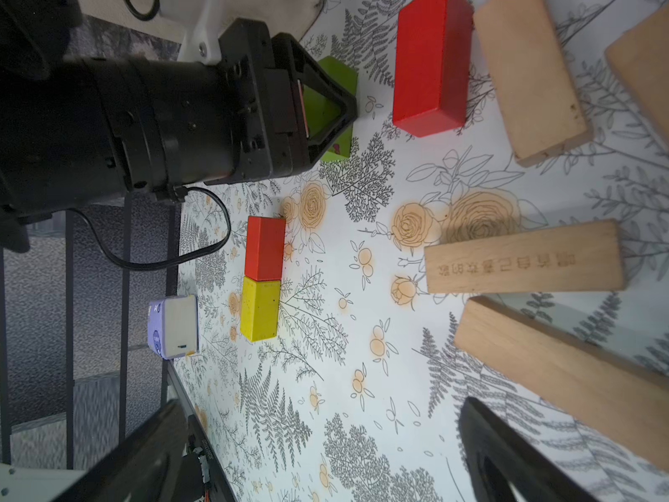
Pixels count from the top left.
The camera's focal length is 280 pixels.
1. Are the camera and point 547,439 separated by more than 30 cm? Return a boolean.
false
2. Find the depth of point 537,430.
14 cm
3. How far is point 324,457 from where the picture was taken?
24 cm
